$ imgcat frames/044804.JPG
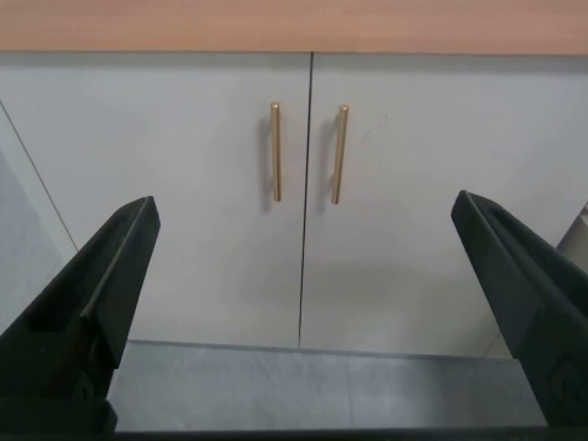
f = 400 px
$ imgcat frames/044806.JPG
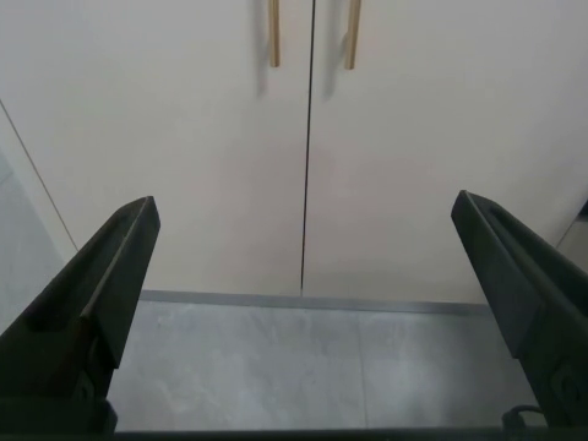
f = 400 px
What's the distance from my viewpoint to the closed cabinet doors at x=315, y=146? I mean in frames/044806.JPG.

53.1 centimeters.

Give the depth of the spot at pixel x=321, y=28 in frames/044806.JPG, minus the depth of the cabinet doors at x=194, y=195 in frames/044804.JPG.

-16.0 centimeters.

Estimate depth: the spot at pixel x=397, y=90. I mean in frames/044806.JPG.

47.6 centimeters.

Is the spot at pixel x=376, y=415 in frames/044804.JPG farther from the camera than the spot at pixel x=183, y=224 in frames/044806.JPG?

Yes.

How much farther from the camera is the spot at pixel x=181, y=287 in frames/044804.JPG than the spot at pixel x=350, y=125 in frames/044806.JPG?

23.7 centimeters.

